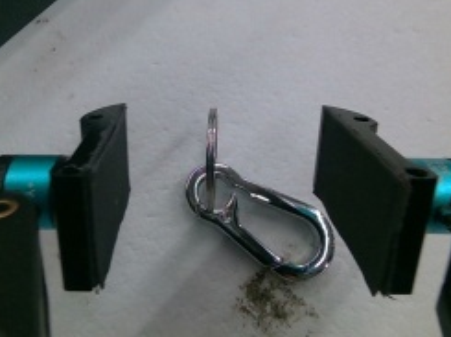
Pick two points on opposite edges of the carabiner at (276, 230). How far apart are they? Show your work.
True size ≈ 4.6 cm
Endpoints: (206, 163), (319, 272)
Size in the image = √((319 − 206)² + (272 − 163)²) = 157 px
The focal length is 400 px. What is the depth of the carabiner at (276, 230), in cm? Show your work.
Depth = focal length × true size / size in the image = 400 × 4.6 / 157 = 11.7 cm
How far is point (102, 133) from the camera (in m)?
0.086
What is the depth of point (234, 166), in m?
0.134
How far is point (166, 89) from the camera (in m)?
0.145
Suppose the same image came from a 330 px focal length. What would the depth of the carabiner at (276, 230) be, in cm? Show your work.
Depth = focal length × true size / size in the image = 330 × 4.6 / 157 = 9.7 cm
